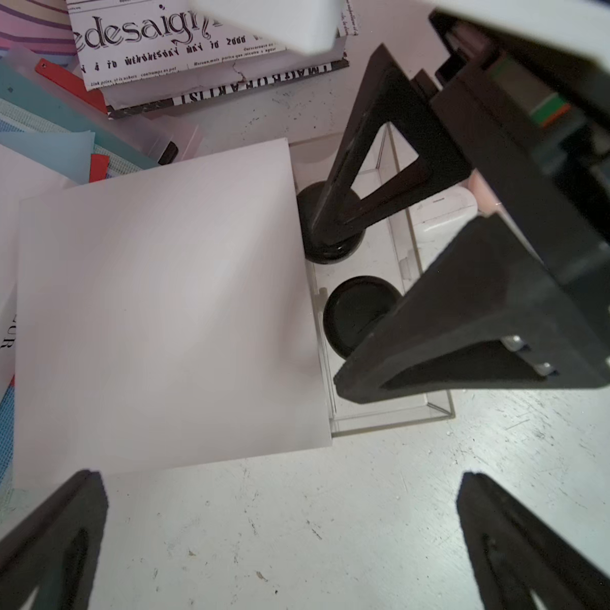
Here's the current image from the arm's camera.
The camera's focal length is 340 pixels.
<question>Is the white box seen at (166, 296) positioned to the left or right of the gripper in this frame? Answer in JSON.</question>
<answer>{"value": "left"}</answer>
<question>gripper pushed 0.044 metres where it points... still short of the white box seen at (166, 296)? Answer in JSON.</question>
<answer>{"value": true}</answer>
